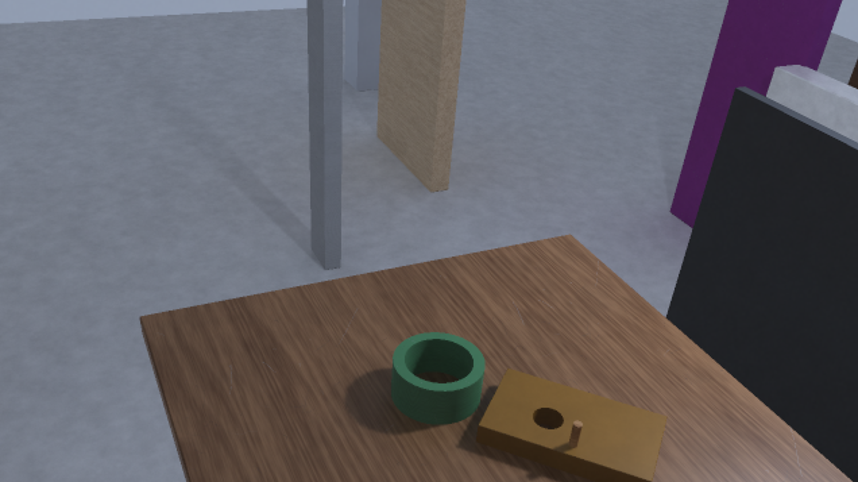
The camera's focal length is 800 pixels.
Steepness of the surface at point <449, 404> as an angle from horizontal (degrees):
90
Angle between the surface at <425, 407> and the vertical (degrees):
0
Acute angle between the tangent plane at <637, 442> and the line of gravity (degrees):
90
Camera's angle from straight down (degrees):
59
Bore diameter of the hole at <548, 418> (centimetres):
3.3
